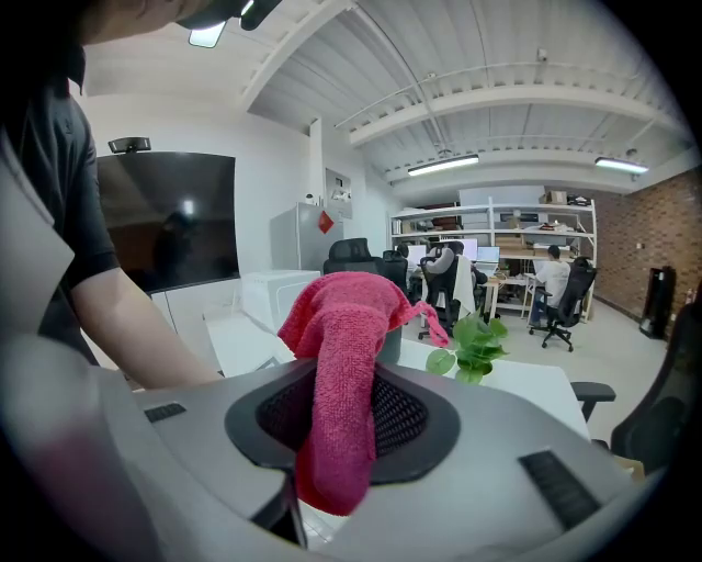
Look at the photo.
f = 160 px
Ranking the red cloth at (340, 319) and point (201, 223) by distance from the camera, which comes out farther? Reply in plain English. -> Between point (201, 223) and the red cloth at (340, 319), the one that lies farther from the camera is point (201, 223).
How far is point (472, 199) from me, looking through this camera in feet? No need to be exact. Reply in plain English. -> From where the picture was taken, point (472, 199) is about 11ft away.
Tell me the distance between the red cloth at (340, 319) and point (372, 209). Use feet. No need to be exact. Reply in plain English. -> The red cloth at (340, 319) and point (372, 209) sit about 10ft from each other.
